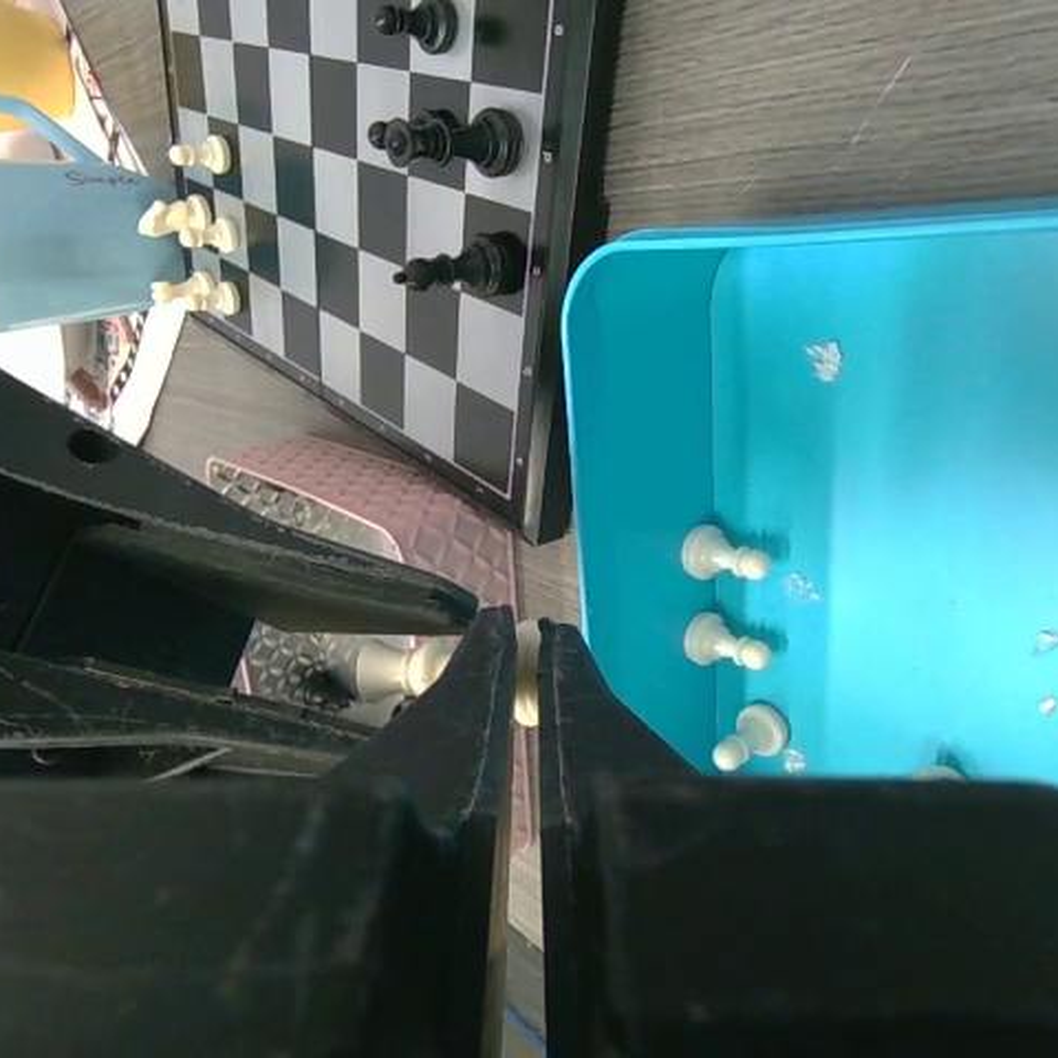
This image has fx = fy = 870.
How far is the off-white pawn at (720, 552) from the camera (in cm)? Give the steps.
Real size ≈ 2.3 cm
Endpoints: (682, 552), (763, 552)
Apparent size = 763 - 682 = 81 px
Depth = focal length * real size / apparent size = 870 * 2.3 / 81 = 24.7 cm
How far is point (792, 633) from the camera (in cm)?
24.4
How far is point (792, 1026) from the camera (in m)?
0.029
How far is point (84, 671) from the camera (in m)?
0.158
